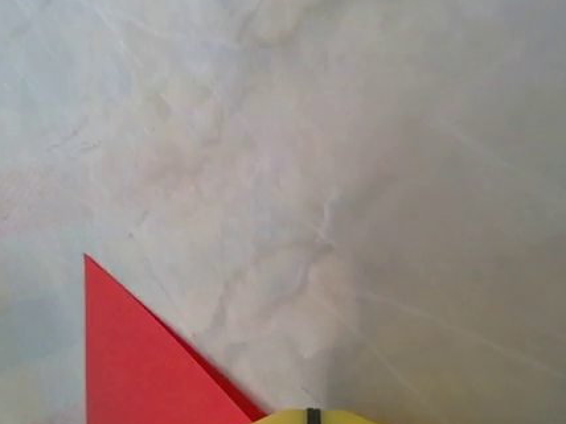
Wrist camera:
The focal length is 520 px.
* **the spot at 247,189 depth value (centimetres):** 9.8
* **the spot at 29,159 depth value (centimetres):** 16.1
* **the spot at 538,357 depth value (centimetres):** 6.6
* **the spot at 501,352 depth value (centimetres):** 7.0
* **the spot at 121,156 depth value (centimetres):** 12.5
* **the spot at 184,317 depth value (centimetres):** 12.3
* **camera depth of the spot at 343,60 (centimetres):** 7.7
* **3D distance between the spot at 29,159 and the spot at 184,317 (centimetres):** 7.7
